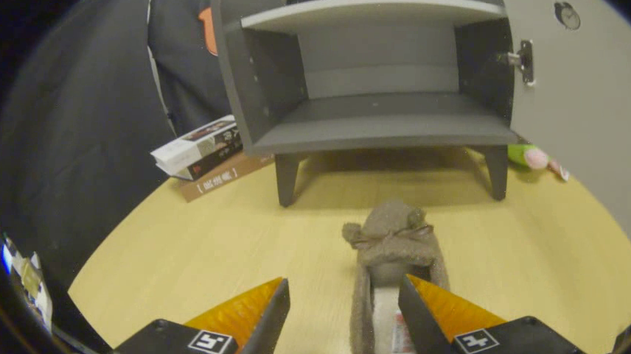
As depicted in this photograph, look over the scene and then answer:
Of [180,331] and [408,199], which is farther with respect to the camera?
[408,199]

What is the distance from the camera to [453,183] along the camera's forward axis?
34.4 cm

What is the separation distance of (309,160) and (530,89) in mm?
424

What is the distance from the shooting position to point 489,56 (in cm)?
24.8

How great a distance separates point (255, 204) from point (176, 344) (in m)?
0.337

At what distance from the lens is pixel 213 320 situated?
84 mm

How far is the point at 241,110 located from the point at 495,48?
35.8cm

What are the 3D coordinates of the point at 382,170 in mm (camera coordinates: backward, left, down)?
(-422, -120, -15)

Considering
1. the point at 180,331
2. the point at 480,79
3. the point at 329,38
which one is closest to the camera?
the point at 180,331

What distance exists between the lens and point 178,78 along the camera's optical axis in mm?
737

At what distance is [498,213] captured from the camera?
260 mm

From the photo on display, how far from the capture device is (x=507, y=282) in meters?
0.164

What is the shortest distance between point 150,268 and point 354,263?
0.299m

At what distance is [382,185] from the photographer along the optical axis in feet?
1.230

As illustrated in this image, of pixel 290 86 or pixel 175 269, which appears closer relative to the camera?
pixel 175 269

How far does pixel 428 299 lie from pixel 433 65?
508mm

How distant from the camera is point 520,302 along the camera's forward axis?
136 mm

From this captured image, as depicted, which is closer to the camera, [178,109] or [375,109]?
[375,109]

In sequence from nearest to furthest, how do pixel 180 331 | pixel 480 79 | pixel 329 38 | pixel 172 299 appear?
pixel 180 331 → pixel 172 299 → pixel 480 79 → pixel 329 38

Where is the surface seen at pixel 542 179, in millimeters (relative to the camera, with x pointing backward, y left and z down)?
(-303, -419, -7)

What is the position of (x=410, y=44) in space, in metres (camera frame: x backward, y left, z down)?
(-0.403, -0.185, -0.322)

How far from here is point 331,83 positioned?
0.489 m

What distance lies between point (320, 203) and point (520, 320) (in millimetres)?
317
